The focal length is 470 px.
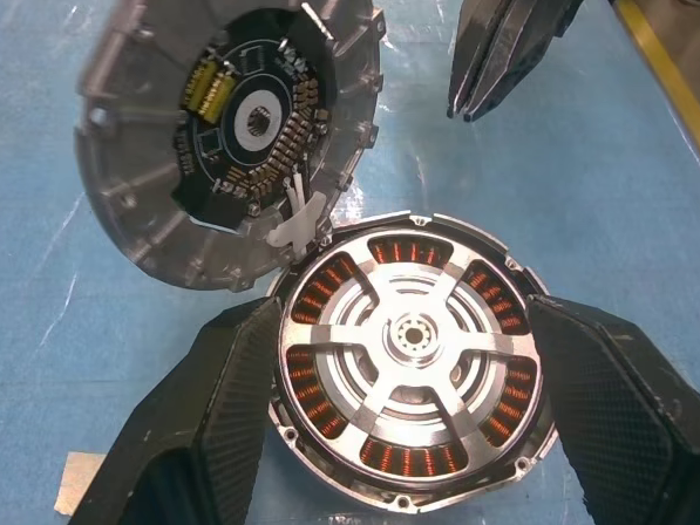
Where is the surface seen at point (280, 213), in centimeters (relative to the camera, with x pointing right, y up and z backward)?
(-2.0, 1.4, -13.3)

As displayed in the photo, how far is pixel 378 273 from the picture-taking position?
15.0 cm

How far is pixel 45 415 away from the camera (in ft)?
0.489

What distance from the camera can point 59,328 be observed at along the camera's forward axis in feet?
0.536

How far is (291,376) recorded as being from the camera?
0.132 meters

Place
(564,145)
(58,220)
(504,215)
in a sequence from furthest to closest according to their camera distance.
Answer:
1. (564,145)
2. (504,215)
3. (58,220)

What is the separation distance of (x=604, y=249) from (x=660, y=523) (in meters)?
0.171

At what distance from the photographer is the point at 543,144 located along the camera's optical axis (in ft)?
0.784

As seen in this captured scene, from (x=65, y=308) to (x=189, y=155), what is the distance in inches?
4.13

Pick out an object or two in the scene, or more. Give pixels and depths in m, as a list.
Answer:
- small pale scrap [77, 477]: 0.141 m
- spoked rotor [409, 367]: 0.137 m

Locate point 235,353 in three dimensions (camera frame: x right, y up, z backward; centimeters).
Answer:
(-1.9, -1.5, -7.5)

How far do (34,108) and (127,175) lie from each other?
0.182 metres

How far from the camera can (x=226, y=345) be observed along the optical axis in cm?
7.6

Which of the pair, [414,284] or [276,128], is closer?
[276,128]

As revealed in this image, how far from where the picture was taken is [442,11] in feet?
0.948

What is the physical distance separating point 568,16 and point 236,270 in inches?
5.87

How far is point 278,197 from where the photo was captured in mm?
132

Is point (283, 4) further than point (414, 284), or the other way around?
point (414, 284)
